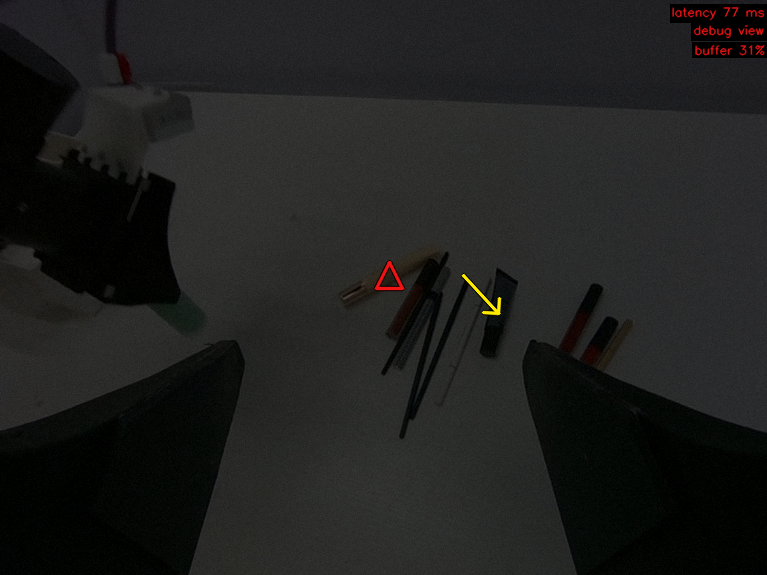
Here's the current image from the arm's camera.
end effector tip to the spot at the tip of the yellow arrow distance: 340 mm
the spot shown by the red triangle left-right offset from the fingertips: 10 mm to the right
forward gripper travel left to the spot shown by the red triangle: 268 mm
